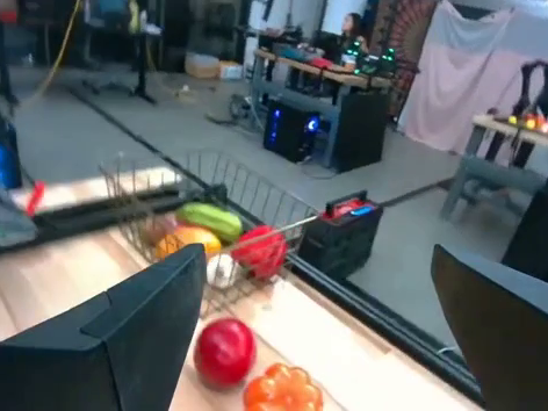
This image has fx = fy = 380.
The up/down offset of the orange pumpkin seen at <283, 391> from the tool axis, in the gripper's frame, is 23 centimeters down.
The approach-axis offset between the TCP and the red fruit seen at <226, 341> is 22 centimeters.
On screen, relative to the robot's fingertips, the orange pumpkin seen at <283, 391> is lower.
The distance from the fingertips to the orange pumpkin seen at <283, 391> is 29 centimeters.
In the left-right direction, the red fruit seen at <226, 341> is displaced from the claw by 8 centimeters to the left.
